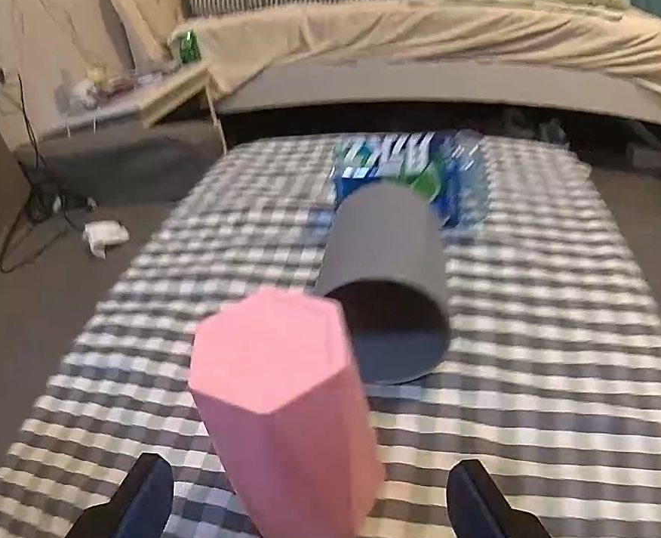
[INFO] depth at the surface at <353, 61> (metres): 1.45
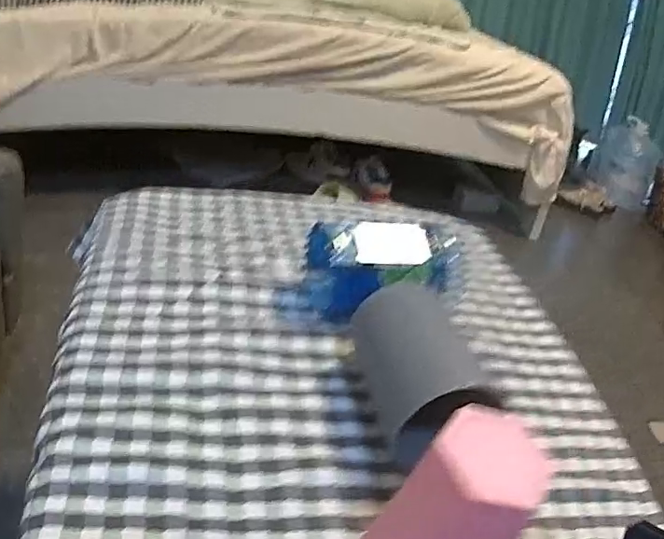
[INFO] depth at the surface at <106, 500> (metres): 0.25
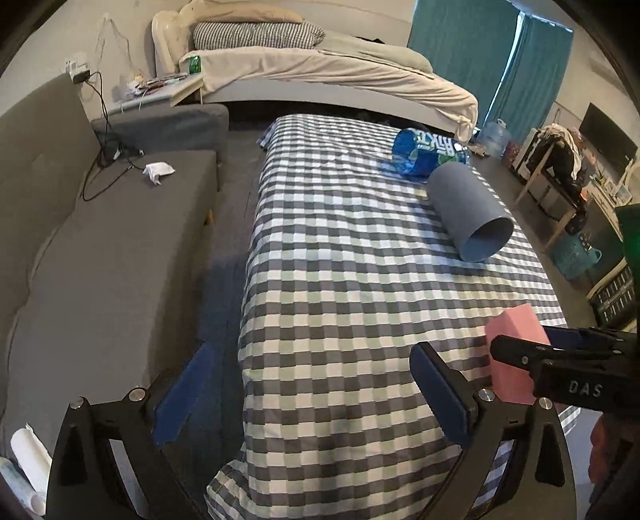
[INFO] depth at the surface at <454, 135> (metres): 1.35
